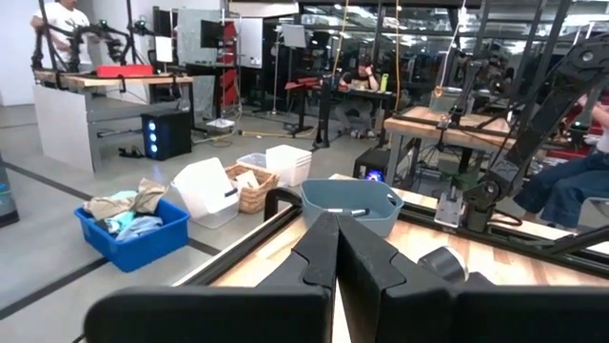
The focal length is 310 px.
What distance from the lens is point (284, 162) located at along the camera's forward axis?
2.849 m

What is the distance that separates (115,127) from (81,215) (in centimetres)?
183.3

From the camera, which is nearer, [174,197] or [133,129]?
[174,197]

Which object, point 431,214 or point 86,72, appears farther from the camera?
point 86,72

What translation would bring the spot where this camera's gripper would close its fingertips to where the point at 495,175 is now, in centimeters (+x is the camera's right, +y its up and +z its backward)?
(36.6, 1.6, -50.4)

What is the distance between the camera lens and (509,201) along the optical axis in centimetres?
261.9

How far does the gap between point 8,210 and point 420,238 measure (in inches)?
104.75

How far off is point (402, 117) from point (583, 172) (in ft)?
4.141

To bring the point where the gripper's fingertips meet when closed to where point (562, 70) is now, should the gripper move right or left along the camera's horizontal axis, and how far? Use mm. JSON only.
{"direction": "right", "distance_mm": 416}

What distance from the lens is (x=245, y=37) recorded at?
5.035 metres

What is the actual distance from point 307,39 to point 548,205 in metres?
4.100

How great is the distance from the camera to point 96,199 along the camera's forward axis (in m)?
1.967

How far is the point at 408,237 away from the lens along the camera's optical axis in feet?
2.166

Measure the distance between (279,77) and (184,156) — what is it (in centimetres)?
239.9

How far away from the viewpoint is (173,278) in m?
1.685

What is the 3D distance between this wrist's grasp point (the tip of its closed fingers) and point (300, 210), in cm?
60.6

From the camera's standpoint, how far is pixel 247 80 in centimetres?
545.5

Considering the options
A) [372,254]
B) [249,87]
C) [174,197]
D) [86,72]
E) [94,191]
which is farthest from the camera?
[249,87]

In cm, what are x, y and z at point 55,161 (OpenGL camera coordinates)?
(-258.9, 13.2, -313.2)

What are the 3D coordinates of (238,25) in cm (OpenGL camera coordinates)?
(-113.1, 243.1, -500.7)

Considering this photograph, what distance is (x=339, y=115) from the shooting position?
4460 millimetres

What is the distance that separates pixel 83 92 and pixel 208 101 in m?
1.933

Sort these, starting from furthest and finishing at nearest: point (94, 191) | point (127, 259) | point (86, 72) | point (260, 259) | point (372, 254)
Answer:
point (86, 72), point (94, 191), point (127, 259), point (260, 259), point (372, 254)

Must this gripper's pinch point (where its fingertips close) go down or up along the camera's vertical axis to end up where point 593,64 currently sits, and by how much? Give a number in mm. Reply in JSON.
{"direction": "up", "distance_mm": 192}

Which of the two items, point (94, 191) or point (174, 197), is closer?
point (174, 197)

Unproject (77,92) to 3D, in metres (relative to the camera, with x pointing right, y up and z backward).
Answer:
(-2.069, 0.732, -2.743)

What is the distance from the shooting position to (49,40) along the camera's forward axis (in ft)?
9.217
